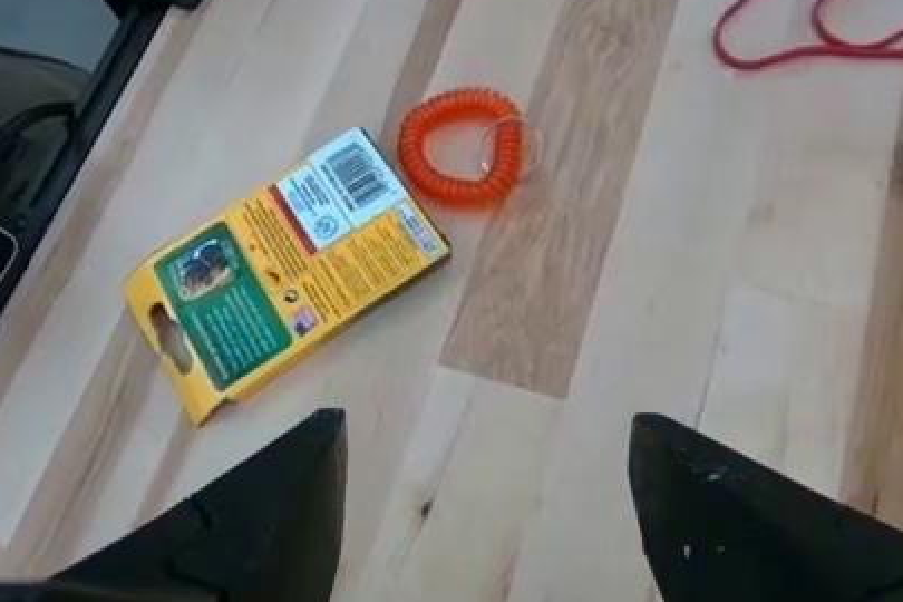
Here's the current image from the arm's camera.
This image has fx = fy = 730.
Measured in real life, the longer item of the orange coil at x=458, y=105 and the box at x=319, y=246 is the box.
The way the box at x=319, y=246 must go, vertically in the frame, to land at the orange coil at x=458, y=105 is up.
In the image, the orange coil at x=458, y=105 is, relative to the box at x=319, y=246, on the right.
